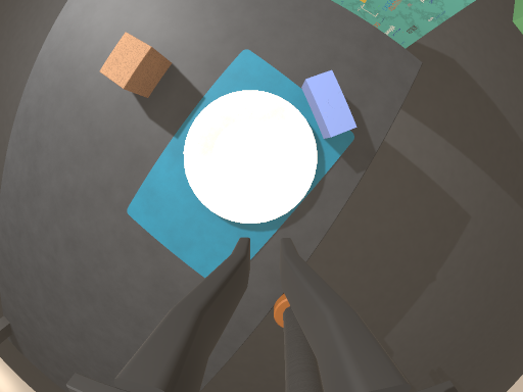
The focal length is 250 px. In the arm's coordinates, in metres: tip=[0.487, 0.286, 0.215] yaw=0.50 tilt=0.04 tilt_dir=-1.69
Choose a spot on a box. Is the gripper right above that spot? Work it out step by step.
Box: at (135, 65)
Where the gripper would land: (269, 189)
Offset right in the image ~ -0.214 m
Offset up in the image ~ 0.209 m
Image right, in the arm's axes = (cos(yaw), sin(yaw)) = (cos(0.50), sin(0.50)) = (0.878, 0.479)
Image up, in the arm's axes = (-sin(yaw), cos(yaw)) = (-0.479, 0.878)
Move = offset right * image right + offset up * image up = -0.214 * (0.878, 0.479) + 0.209 * (-0.479, 0.878) = (-0.288, 0.081) m
New position = tip + move = (0.487, 0.286) + (-0.288, 0.081) = (0.199, 0.367) m
Distance to move = sqrt((-0.288)**2 + 0.081**2) = 0.299 m
Lined up (within 0.02 m)? 0.299 >= 0.02, so no
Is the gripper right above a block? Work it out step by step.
Block: at (328, 104)
Where the gripper would land: (269, 189)
Offset right in the image ~ 0.089 m
Offset up in the image ~ 0.142 m
Image right, in the arm's axes = (cos(yaw), sin(yaw)) = (cos(0.50), sin(0.50)) = (0.878, 0.479)
Image up, in the arm's axes = (-sin(yaw), cos(yaw)) = (-0.479, 0.878)
Move = offset right * image right + offset up * image up = 0.089 * (0.878, 0.479) + 0.142 * (-0.479, 0.878) = (0.010, 0.167) m
New position = tip + move = (0.487, 0.286) + (0.010, 0.167) = (0.497, 0.453) m
Distance to move = sqrt(0.010**2 + 0.167**2) = 0.167 m
Lined up (within 0.02 m)? 0.167 >= 0.02, so no
